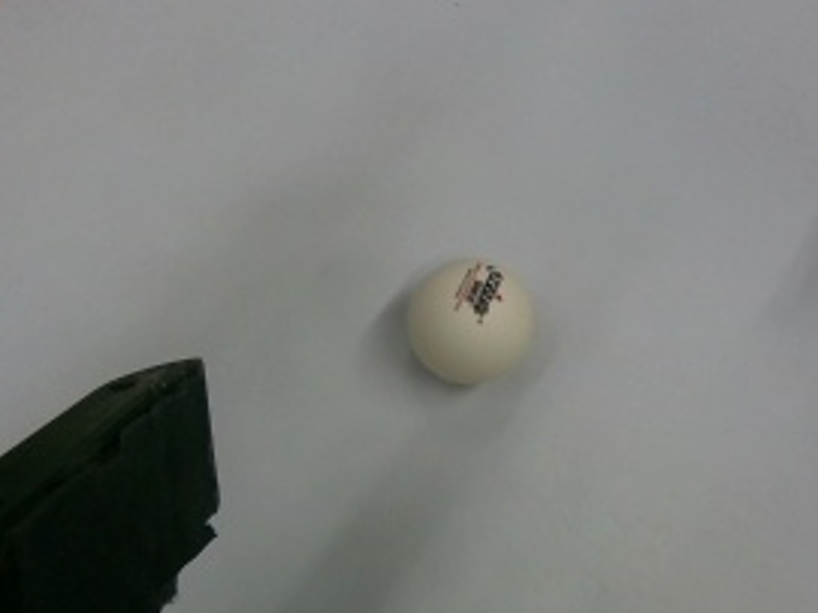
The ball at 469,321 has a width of 1.5 inches.
